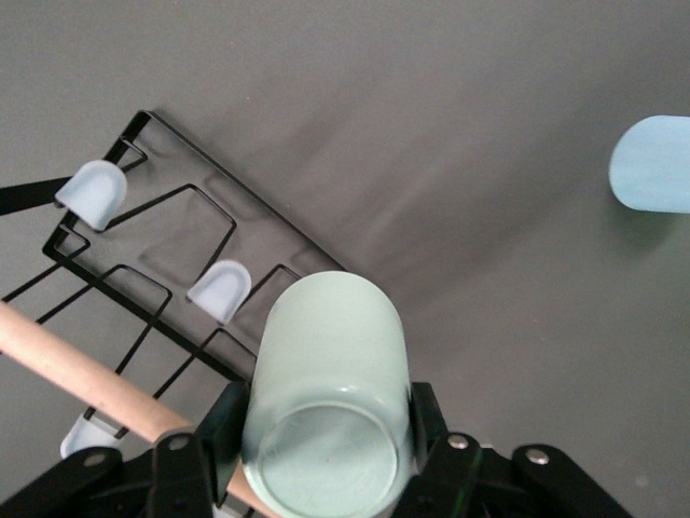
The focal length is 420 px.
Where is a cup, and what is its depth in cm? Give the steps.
Pixel: (323, 378)
Edge pixels: (250, 394), (410, 394)
Apparent span = 410 - 250 = 160 px
Physical span ≈ 5.1 cm
Distance from the camera = focal length × physical span / apparent span = 420 × 5.1 / 160 = 13.4 cm
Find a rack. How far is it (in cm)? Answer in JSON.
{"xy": [162, 254], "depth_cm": 31.5}
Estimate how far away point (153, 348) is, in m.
0.334
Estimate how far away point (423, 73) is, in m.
0.301
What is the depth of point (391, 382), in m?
0.130
